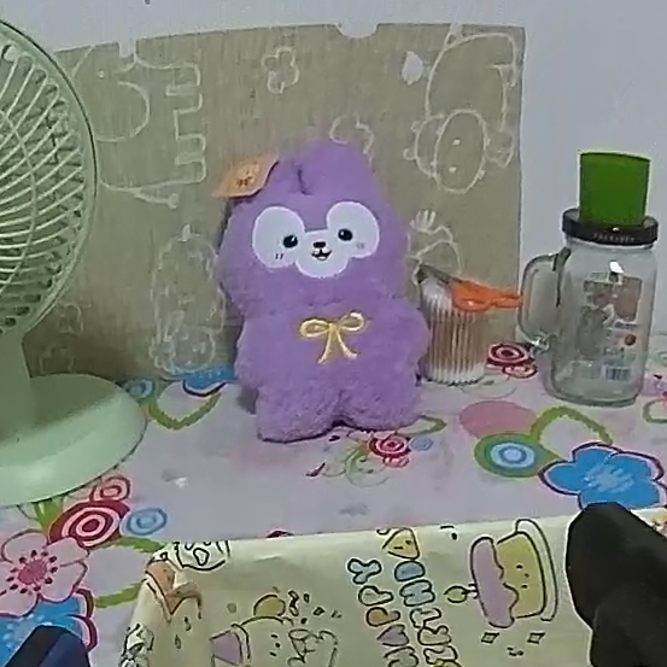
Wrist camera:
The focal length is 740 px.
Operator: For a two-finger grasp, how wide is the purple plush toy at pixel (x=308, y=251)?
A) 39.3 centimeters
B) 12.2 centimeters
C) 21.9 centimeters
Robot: B
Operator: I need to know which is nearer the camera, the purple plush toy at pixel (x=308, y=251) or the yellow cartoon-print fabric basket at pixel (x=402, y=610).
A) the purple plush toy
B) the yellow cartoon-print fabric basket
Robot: B
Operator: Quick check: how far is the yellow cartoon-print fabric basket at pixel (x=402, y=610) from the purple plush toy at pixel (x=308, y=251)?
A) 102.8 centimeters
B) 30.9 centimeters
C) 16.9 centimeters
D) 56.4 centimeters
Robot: B
